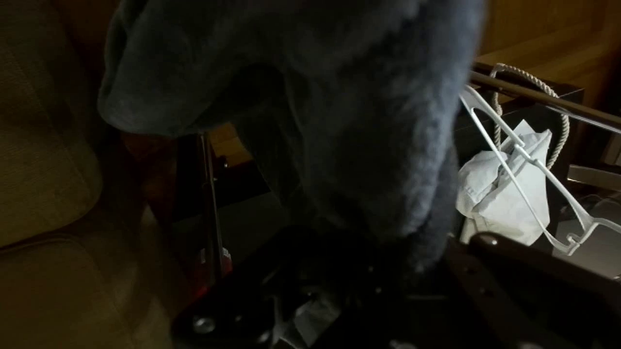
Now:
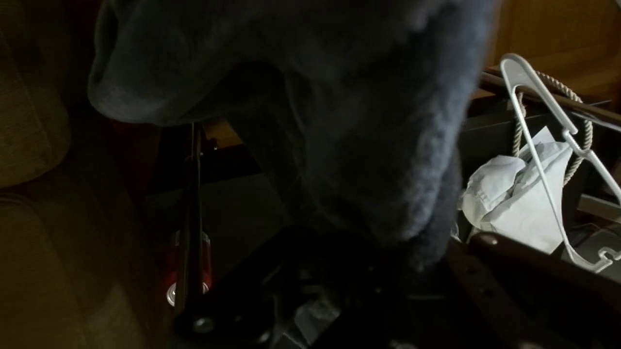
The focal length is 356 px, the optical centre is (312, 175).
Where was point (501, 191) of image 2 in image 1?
[486, 184]
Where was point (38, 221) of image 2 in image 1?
[85, 253]
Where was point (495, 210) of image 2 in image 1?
[482, 202]
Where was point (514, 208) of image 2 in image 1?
[499, 198]
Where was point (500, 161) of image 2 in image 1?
[483, 156]
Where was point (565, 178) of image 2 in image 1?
[548, 164]
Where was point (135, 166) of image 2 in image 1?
[156, 188]
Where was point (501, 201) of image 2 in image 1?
[488, 193]
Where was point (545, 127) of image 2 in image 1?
[523, 120]
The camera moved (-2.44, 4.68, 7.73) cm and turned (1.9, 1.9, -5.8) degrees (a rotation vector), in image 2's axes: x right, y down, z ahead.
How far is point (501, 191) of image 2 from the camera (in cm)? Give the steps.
Match in image 1: (486, 184)
Lens distortion: small
Corrected for the turn = (486, 184) rotated by (-1.9, -1.9, 5.8) degrees = (470, 212)
Disparity in x = 470 − 501 = -31 px
Pixels from centre = 470 − 312 = 158 px
Depth = (focal length × move right − pixels from centre × move ahead) ÷ disparity = (356 × (-2.44) − 158 × 7.73) ÷ (-31) = (-868.64 − 1221.34) ÷ (-31) = -2089.98 ÷ (-31) = 67.4 cm
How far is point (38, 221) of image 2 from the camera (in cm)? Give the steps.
Match in image 1: (85, 253)
Lens distortion: small
Corrected for the turn = (85, 253) rotated by (-1.9, -1.9, 5.8) degrees = (59, 243)
Disparity in y = 243 − 221 = 22 px
Pixels from centre = 243 − 175 = 68 px
Depth = (focal length × move down − pixels from centre × move ahead) ÷ disparity = (356 × 4.68 − 68 × 7.73) ÷ 22 = (1666.08 − 525.64) ÷ 22 = 1140.44 ÷ 22 = 51.8 cm
